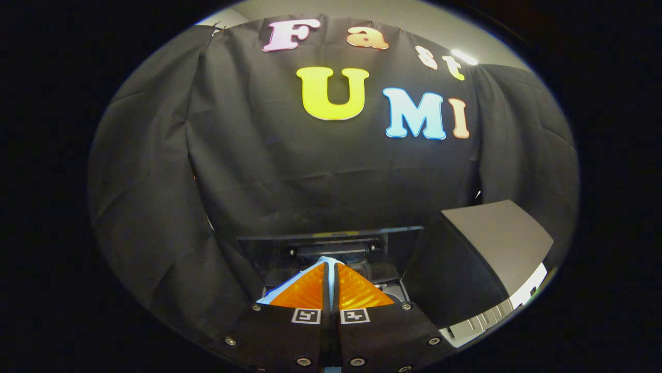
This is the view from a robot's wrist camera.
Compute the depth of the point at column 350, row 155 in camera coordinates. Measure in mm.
752 millimeters

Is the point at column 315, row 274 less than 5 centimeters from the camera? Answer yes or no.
no

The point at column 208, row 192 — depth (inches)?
21.0 inches

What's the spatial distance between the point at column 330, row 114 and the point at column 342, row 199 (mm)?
456 millimeters

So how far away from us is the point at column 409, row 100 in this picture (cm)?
67.1 centimeters

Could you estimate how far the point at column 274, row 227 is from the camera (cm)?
74.1 centimeters

